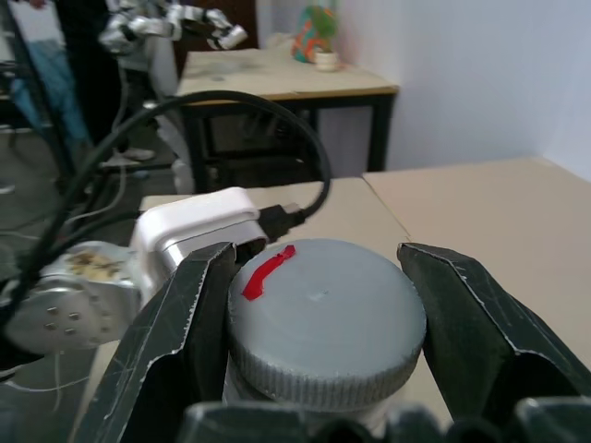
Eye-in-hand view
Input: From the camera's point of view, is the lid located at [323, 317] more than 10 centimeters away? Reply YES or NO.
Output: NO
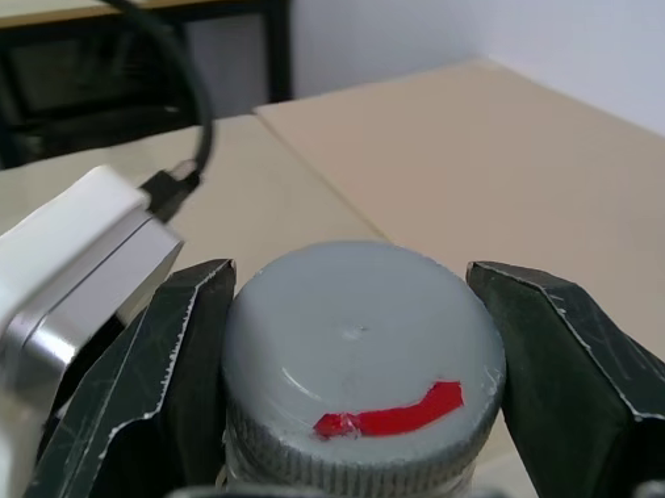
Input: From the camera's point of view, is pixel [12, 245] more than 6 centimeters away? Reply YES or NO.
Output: YES
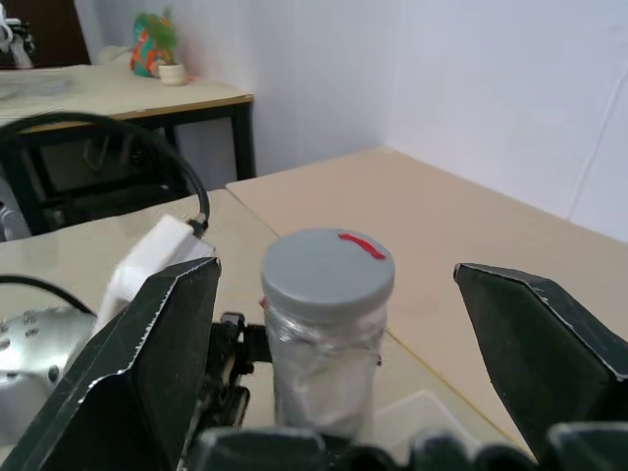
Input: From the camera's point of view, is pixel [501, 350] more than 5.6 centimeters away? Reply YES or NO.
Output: YES
